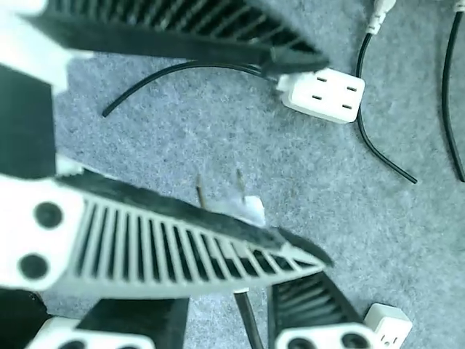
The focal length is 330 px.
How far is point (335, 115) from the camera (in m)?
0.221
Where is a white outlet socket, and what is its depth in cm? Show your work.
Pixel: (322, 94)
Endpoints: (278, 80), (359, 103)
Size in the image = √((359 − 278)² + (103 − 80)²) = 84 px
True size ≈ 5.7 cm
Distance = focal length × true size / size in the image = 330 × 5.7 / 84 = 22.4 cm
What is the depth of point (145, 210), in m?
0.072
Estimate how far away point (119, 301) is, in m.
0.086
